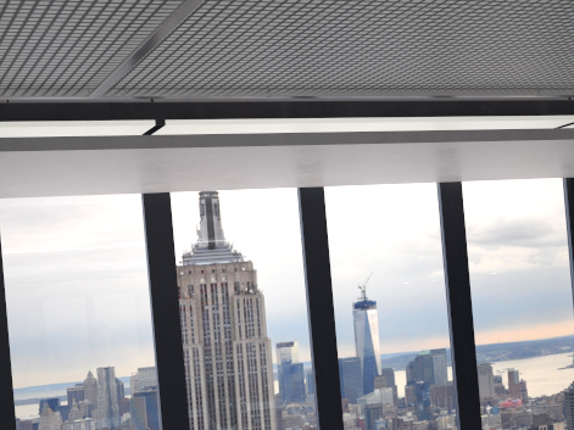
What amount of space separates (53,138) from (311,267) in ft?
9.75

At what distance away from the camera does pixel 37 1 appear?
2058mm

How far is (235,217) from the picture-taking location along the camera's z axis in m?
7.51

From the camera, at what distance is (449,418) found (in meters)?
8.00

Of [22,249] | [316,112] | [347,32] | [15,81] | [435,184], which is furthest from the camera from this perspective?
[435,184]

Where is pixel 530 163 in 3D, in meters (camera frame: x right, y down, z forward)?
(1.61, -0.33, 7.27)

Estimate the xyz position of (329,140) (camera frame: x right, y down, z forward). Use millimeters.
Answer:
(219, -380, 5663)

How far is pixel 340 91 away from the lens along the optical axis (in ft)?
10.2

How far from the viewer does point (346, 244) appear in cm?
782

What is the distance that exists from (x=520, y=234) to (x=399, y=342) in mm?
1362

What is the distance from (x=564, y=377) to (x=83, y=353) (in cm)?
381

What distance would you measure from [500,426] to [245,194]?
2664mm

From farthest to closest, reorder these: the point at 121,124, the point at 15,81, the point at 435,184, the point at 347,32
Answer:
the point at 435,184, the point at 121,124, the point at 15,81, the point at 347,32

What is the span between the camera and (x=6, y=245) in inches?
270

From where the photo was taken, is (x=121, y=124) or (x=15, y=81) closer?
(x=15, y=81)

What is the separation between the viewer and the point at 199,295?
7334 mm

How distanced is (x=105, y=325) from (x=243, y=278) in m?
1.03

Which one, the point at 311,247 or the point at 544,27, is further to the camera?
the point at 311,247

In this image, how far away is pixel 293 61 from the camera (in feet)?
8.96

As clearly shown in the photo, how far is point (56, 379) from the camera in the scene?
688cm

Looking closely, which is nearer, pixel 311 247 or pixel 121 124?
pixel 121 124

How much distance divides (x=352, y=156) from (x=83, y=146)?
1.69 metres

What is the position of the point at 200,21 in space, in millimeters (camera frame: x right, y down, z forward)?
(-181, -401, 2294)
